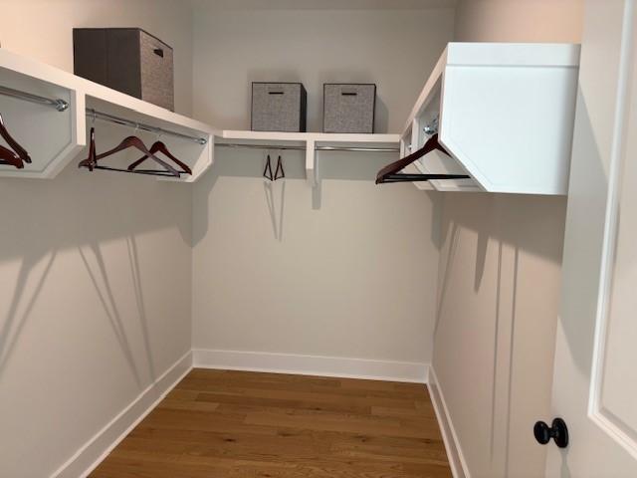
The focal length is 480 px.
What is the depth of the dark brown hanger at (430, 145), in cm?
135.5
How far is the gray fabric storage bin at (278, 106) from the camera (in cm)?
277.9
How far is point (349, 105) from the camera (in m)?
2.750
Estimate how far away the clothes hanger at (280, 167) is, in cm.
310.4
